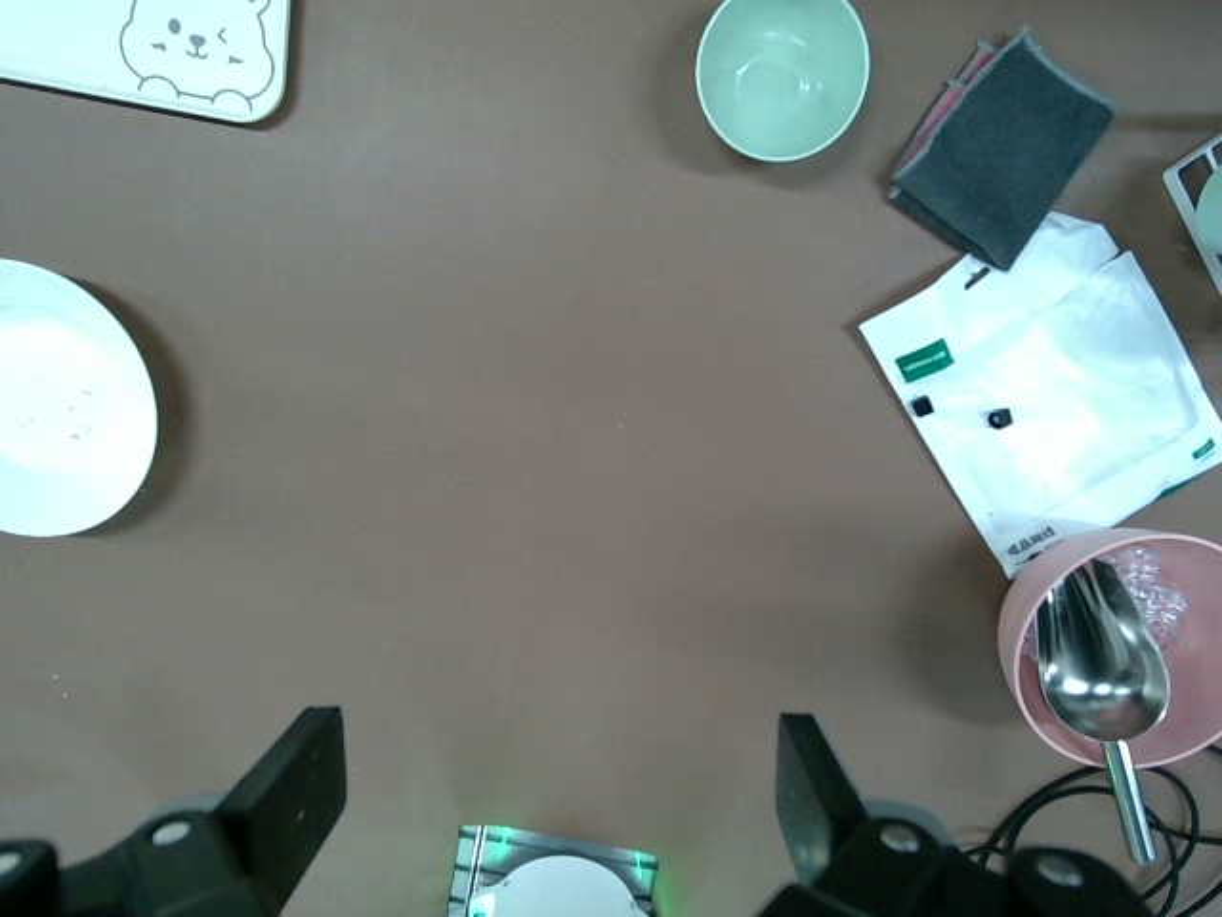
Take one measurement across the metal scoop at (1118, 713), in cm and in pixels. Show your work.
Physical span ≈ 7.6 cm
Edge pixels: (1082, 733), (1169, 685)
Span in the image = √((1169 − 1082)² + (733 − 685)²) = 99 px
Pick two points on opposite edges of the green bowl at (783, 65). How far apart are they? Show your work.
Physical span ≈ 12.0 cm
Edge pixels: (697, 81), (867, 81)
Span in the image = 867 − 697 = 170 px
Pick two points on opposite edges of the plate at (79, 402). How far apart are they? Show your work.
Physical span ≈ 20.0 cm
Edge pixels: (78, 287), (78, 532)
Span in the image = 532 − 287 = 245 px
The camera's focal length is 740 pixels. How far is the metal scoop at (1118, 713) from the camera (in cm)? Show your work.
Distance from the camera = focal length × physical span / span in the image = 740 × 7.6 / 99 = 56.8 cm
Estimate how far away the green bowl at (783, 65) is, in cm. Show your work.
Distance from the camera = focal length × physical span / span in the image = 740 × 12.0 / 170 = 52.2 cm
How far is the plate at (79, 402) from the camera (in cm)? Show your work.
Distance from the camera = focal length × physical span / span in the image = 740 × 20.0 / 245 = 60.4 cm
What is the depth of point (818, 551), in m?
0.644
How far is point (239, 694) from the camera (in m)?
0.682
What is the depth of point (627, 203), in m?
0.580
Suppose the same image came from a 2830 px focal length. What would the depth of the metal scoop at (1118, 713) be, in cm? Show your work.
Distance from the camera = focal length × physical span / span in the image = 2830 × 7.6 / 99 = 217.3 cm
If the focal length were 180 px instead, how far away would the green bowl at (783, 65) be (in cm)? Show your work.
Distance from the camera = focal length × physical span / span in the image = 180 × 12.0 / 170 = 12.7 cm
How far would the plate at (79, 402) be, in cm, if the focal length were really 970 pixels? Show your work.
Distance from the camera = focal length × physical span / span in the image = 970 × 20.0 / 245 = 79.2 cm
